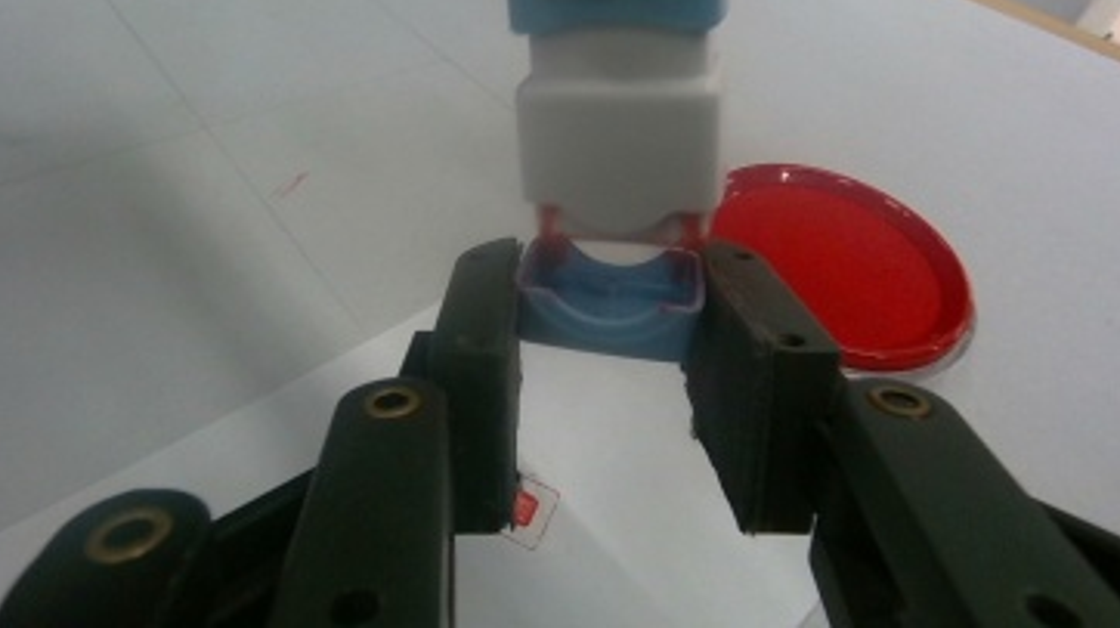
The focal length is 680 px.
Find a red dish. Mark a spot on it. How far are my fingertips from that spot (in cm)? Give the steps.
Where the fingertips would meet: at (596, 295), depth ≈ 11.2 cm
Red dish: at (864, 264), depth ≈ 18.3 cm
Ahead = object depth - fingertip depth = 18.3 - 11.2 = 7.1 cm
Right of the fingertips ≈ 7.9 cm
Down from the fingertips ≈ -0.4 cm
Distance = √(ahead² + right² + down²) = √(7.1² + 7.9² + (-0.4)²) = 10.6 cm
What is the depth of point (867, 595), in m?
0.06
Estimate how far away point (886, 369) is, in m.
0.16
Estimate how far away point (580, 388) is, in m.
0.16
